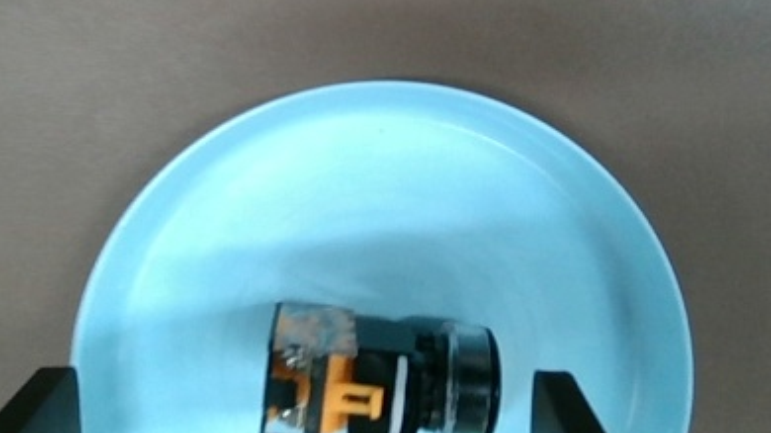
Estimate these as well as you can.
For alignment with the light blue plate at <376, 198>, how much vertical motion in the tool frame does the gripper need?
A. down by 32 mm
B. up by 32 mm
B
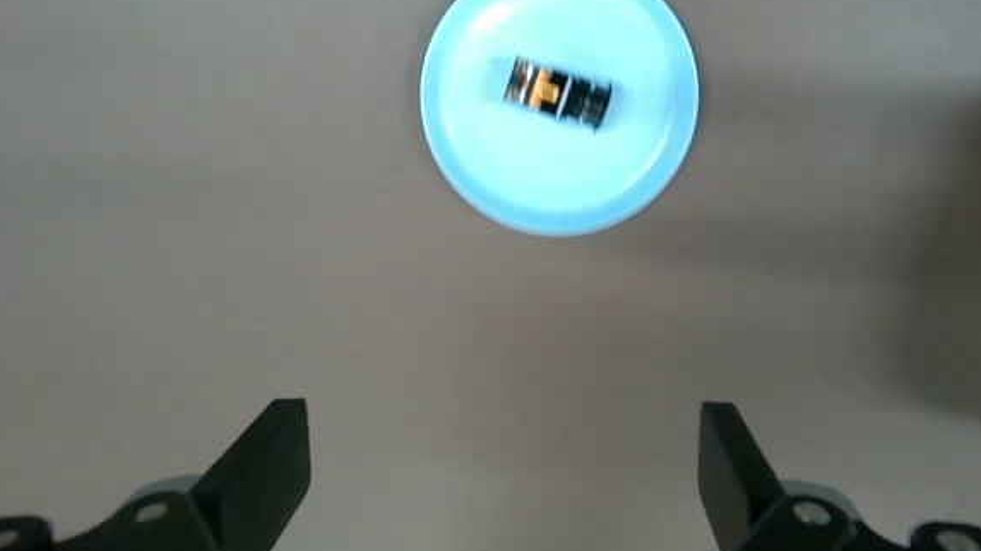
For alignment with the light blue plate at <577, 16>, how much vertical motion in the tool frame does the gripper need?
A. up by 151 mm
B. down by 151 mm
A
